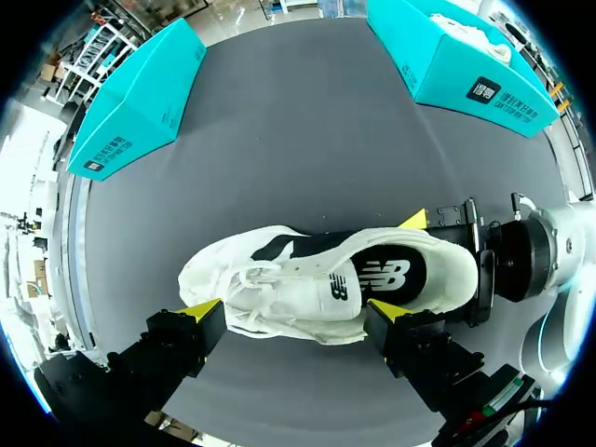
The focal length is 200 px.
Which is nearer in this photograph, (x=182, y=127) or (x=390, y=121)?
(x=390, y=121)

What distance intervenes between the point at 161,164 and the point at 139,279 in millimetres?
220

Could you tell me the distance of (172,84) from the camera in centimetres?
23.3

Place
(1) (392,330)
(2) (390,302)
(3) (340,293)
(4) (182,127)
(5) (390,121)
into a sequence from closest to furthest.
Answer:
(1) (392,330)
(3) (340,293)
(2) (390,302)
(5) (390,121)
(4) (182,127)

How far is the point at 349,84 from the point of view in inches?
9.06

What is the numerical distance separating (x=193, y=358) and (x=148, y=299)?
31.6 centimetres

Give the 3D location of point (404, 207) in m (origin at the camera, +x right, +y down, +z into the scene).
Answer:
(0.128, -0.025, 0.207)

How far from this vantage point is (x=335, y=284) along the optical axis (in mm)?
142

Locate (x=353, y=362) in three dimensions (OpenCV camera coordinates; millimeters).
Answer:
(73, 171, 201)

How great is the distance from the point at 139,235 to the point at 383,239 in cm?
38.5

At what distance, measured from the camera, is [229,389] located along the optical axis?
22.7cm

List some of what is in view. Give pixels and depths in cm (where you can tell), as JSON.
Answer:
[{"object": "black insole", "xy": [391, 275], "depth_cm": 17.0}, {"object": "laces", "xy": [247, 279]}]

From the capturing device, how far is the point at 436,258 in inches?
5.29

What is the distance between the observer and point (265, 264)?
0.471 feet

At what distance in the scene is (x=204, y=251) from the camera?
200 mm

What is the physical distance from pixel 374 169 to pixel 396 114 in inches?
3.89

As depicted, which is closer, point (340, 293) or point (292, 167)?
point (340, 293)

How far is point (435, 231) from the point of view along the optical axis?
0.20 metres
